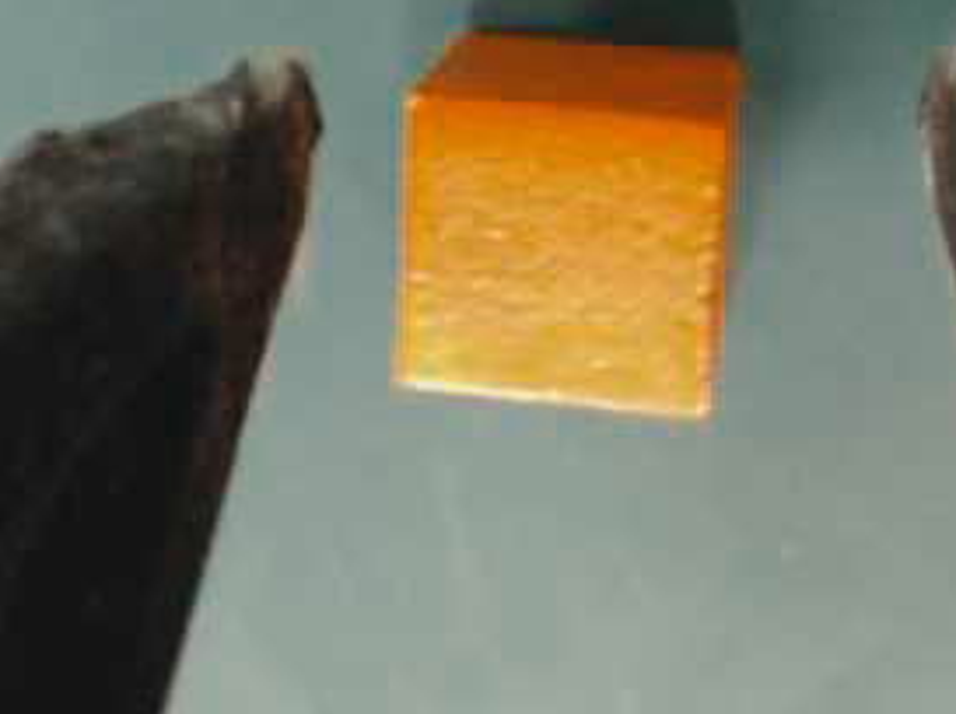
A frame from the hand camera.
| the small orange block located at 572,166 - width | 2.6 cm. |
